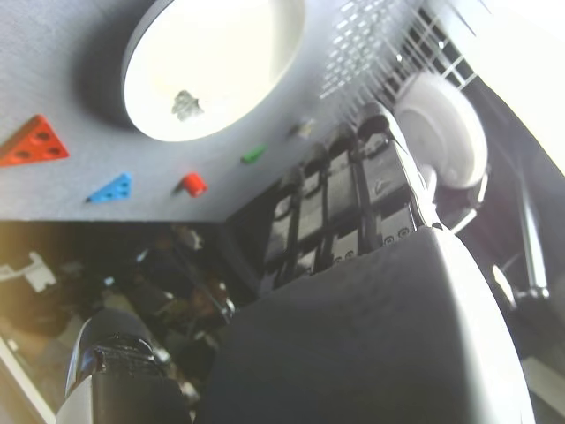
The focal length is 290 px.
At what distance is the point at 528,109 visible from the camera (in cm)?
44.3

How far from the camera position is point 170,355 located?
221.0 cm

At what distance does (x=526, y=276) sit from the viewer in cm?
54.6

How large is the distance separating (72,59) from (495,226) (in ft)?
3.279

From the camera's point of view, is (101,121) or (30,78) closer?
(30,78)

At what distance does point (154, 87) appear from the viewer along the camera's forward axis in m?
0.266

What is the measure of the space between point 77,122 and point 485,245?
100.1 centimetres

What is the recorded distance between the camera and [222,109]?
1.144 ft

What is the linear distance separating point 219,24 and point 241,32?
0.101 feet

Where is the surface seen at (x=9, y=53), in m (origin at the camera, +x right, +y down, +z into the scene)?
(-0.172, -0.102, 0.164)

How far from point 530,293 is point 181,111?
62.1 centimetres

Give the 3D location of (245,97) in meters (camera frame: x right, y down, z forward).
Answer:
(-0.069, -0.157, 0.356)

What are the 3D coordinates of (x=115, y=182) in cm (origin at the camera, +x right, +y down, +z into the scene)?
(-22.7, -5.3, 35.2)

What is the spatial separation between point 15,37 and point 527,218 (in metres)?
0.775

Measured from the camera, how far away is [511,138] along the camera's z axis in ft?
2.184

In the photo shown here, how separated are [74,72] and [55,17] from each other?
0.143ft

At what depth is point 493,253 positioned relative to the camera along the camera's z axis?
2.888ft

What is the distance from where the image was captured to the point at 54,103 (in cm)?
21.2

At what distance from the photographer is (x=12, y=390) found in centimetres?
40.1
